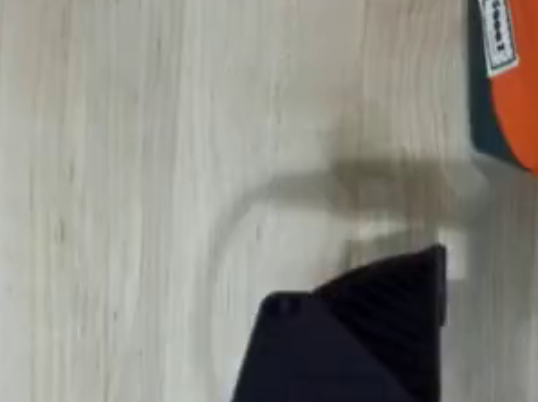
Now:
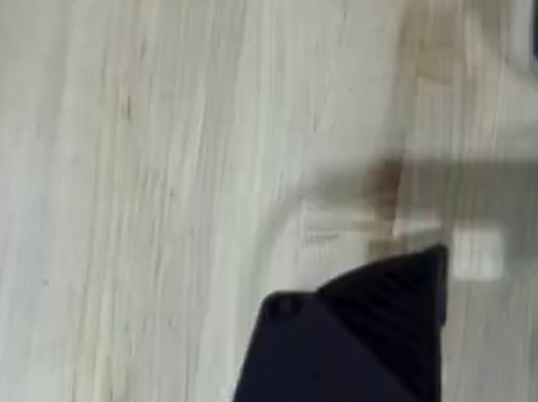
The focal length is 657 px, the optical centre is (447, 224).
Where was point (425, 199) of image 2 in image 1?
hidden
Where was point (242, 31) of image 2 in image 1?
[174, 143]
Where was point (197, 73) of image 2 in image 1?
[131, 190]
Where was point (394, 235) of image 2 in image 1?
hidden
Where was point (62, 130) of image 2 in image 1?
out of view
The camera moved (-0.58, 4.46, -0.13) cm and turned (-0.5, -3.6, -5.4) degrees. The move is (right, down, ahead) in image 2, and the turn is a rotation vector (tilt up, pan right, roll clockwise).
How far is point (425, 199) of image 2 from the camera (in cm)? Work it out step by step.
Same point in image 1: hidden, so can't triangulate
Depth by eye ~ 33.4 cm
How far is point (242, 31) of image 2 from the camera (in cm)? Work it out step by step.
Same point in image 1: (174, 143)
Lens distortion: small
With the camera's turn undone = (174, 143) rotated by (0.5, 3.6, 5.4) degrees = (230, 116)
Parallax in y = 116 - 31 = 85 px
Pixels from centre = 116 - 224 = -108 px
Depth = (focal length * move down - pixels from centre * move ahead) / parallax = (657 * 4.46 - (-108) * (-0.13)) / 85 = (2930.22 - 14.04) / 85 = 2916.18 / 85 = 34.3 cm
